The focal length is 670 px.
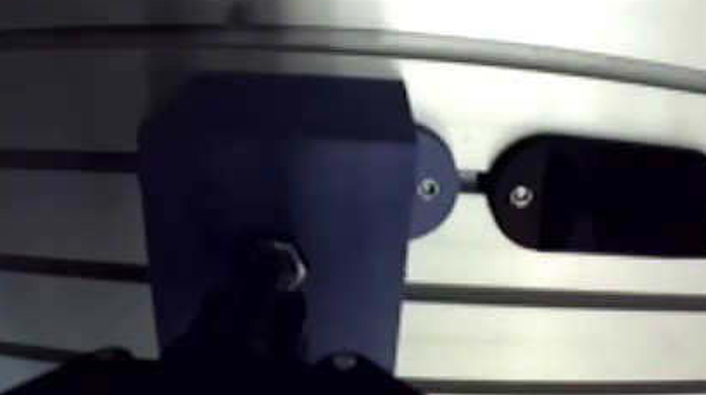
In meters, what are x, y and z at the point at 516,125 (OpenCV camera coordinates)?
(0.060, -0.027, 0.238)

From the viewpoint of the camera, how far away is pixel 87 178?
0.823ft

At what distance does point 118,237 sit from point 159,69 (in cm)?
7.4

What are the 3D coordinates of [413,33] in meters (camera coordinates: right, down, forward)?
(0.021, -0.057, 0.225)

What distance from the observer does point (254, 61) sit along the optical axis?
231 mm

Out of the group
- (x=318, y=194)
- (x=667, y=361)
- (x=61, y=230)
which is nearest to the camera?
(x=318, y=194)

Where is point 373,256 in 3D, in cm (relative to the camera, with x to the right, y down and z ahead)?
(0.6, 1.6, 17.9)

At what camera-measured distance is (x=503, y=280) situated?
0.866 ft

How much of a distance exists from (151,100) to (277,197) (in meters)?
0.09

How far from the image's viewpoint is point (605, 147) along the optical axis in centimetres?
23.5

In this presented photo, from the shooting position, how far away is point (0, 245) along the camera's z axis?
26.4cm

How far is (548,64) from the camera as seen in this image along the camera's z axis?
235mm

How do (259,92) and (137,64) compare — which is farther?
(137,64)

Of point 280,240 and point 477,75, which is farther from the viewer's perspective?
point 477,75

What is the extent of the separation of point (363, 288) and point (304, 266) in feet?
0.06

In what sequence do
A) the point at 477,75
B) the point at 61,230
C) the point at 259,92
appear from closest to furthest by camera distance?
the point at 259,92 < the point at 477,75 < the point at 61,230

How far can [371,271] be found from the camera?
0.18 meters

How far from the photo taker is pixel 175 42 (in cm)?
23.3

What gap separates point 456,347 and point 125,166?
6.23 inches

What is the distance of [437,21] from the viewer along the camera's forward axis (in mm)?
223

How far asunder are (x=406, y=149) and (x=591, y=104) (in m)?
0.10
